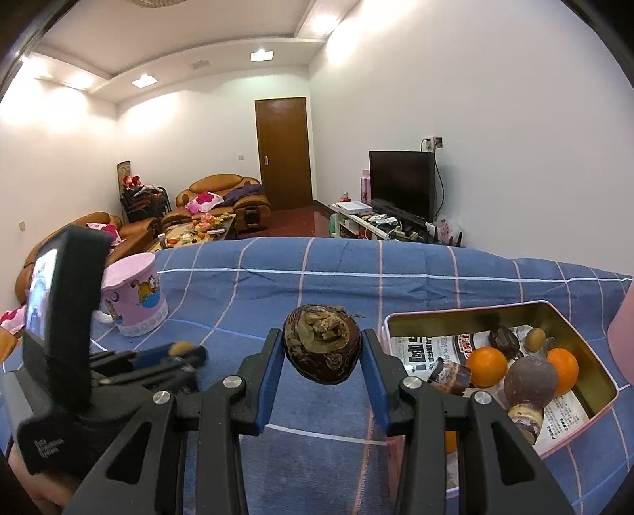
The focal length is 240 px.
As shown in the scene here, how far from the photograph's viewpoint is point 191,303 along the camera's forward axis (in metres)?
0.302

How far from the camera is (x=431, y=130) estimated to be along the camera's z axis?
1305mm

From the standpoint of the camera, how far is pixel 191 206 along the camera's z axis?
295.1 cm

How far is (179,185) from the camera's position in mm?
3474

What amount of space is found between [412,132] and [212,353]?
1880 mm

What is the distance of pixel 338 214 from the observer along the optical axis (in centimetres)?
229.7

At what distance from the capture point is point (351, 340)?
10.6 centimetres

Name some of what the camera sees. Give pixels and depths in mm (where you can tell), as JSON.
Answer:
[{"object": "dark brown wrinkled fruit", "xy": [322, 344], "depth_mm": 103}, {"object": "mug", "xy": [137, 295], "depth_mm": 233}, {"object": "open pink tin", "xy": [587, 420]}, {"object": "dull purple fruit", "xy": [530, 375]}]

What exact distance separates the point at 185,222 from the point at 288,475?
125.67 inches

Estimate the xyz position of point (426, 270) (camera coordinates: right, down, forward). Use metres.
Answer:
(0.120, -0.002, 0.254)

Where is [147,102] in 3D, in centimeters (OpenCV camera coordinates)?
(-301.3, -299.0, 265.2)

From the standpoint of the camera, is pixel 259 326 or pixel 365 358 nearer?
pixel 365 358

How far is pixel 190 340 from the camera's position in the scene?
0.781ft

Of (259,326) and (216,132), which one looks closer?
(259,326)

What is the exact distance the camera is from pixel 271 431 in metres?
0.150

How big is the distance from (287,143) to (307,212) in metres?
1.305

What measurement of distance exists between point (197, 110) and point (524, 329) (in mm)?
4624

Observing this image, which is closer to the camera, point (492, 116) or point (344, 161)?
point (492, 116)
